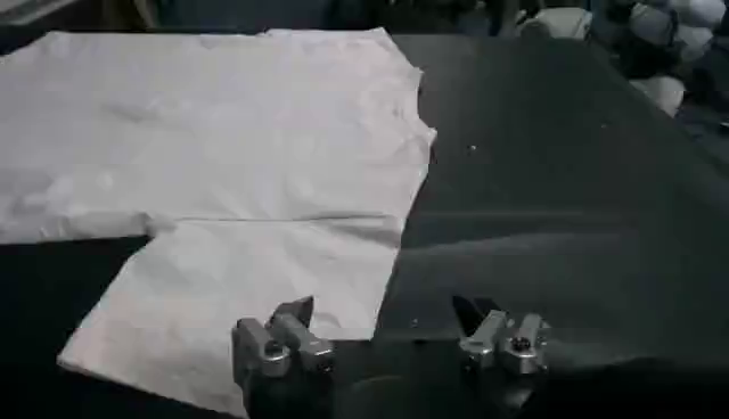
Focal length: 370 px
> Tell me the distance from the camera to the spot at <435, 108>. Measure in centimeters.
Around 46.5 centimeters.
> distance from camera to the spot at <33, 237>, in centimeters?
I'd say 29.9 centimeters.
> What's the camera depth reading for the spot at <464, 214>, in centimeters?
32.9 centimeters.
> The spot at <592, 315> or the spot at <437, 188>, which one's closer?
The spot at <592, 315> is closest.
> What is the direct line distance between the spot at <166, 278> and the spot at <435, 108>, in centimeters?
That's roughly 35.3 centimeters.
